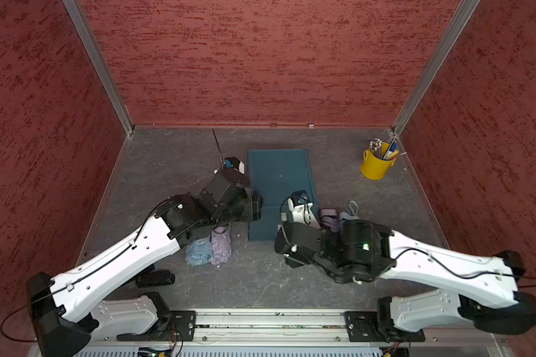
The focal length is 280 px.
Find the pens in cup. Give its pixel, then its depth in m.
(386, 151), 1.028 m
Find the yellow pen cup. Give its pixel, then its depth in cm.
(373, 168), 103.2 cm
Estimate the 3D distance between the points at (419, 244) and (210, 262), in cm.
59.7
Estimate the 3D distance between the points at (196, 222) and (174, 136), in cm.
79.3
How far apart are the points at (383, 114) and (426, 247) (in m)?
0.91
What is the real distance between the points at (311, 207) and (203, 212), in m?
0.22
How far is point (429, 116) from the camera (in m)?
1.07
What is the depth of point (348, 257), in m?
0.42
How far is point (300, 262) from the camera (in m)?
0.47
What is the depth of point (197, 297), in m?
0.81
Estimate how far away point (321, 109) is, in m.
1.20
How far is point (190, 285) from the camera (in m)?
0.83
